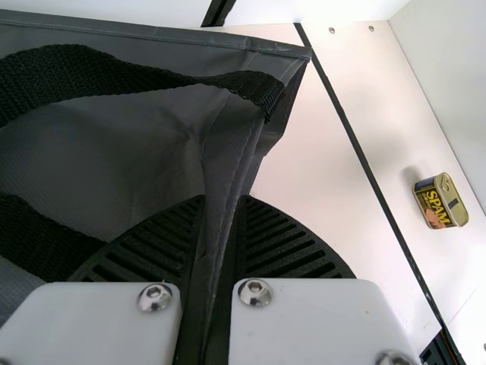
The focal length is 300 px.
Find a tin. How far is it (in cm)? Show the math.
Position in the image: (440, 201)
Endpoints: (428, 178), (451, 227)
Apparent size = sqrt((451 - 428)^2 + (227 - 178)^2) = 54 px
True size ≈ 9.5 cm
Depth = focal length * true size / apparent size = 300 * 9.5 / 54 = 52.8 cm
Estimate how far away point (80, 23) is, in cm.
28.6
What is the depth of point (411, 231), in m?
0.541
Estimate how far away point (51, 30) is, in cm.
28.6
